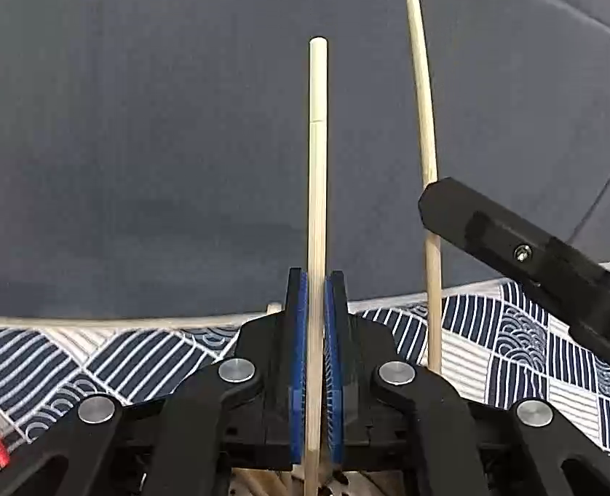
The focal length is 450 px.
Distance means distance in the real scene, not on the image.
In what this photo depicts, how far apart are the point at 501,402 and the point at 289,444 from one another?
14.83 inches

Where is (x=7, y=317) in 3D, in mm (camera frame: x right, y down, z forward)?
(-228, 63, 291)

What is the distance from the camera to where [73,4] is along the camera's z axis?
16.9cm

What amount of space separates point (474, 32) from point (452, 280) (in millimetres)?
279

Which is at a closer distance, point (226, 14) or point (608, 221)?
point (226, 14)

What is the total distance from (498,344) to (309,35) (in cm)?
36.7

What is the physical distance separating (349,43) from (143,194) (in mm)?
152

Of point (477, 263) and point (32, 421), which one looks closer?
point (32, 421)

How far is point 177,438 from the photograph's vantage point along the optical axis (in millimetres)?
67

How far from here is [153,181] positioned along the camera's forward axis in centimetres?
25.6

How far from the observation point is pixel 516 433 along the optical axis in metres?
0.07

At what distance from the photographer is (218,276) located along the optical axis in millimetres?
333

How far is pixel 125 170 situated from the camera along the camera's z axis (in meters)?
0.24

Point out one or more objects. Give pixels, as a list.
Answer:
- upright chopstick (317, 165)

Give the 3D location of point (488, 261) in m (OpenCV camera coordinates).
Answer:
(0.057, 0.005, 0.132)

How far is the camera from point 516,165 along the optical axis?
0.37 m

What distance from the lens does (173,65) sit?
8.29 inches

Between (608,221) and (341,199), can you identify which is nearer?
(341,199)
